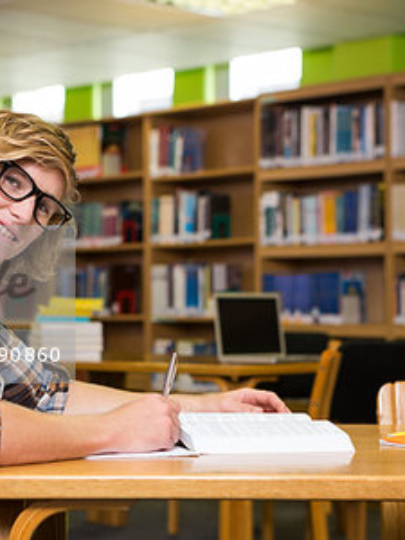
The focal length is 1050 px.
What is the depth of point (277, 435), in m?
1.511
